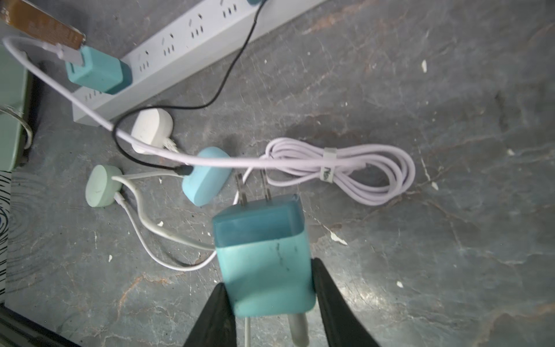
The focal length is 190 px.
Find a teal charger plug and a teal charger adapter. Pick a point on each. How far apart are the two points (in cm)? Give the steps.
Teal charger plug: at (105, 75), depth: about 24.2 cm
Teal charger adapter: at (261, 236), depth: about 8.0 cm
Offset in the image plane: about 24.8 cm
Depth offset = 24.2 - 8.0 = 16.2 cm
Straight-line distance = sqrt(offset in the image plane^2 + depth offset^2) = sqrt(24.8^2 + 16.2^2) = 29.6 cm
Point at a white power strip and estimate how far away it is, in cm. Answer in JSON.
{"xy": [209, 31], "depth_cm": 22.9}
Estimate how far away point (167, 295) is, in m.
0.240
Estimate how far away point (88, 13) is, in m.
0.381
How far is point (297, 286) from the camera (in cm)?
8.0
